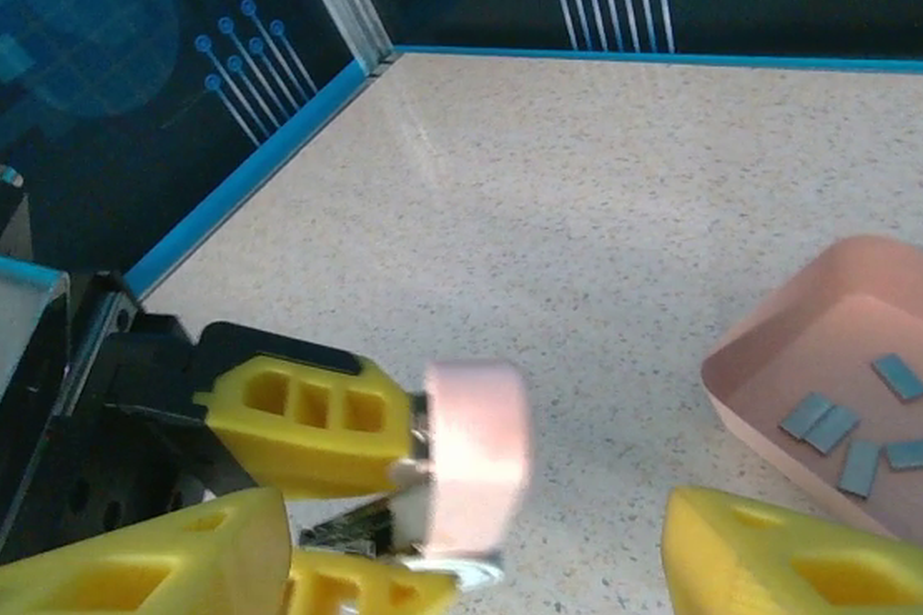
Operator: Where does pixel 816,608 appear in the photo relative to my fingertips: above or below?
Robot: Pixel 816,608 appears below the fingertips in the photo.
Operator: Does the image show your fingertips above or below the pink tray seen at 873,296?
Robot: The fingertips appear below the pink tray seen at 873,296 in the image.
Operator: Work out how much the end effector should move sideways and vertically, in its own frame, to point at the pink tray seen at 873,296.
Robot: Move the gripper 22.8 cm to the right and 9.7 cm down.
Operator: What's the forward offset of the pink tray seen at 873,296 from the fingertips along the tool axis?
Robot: The pink tray seen at 873,296 is 25.4 cm ahead.
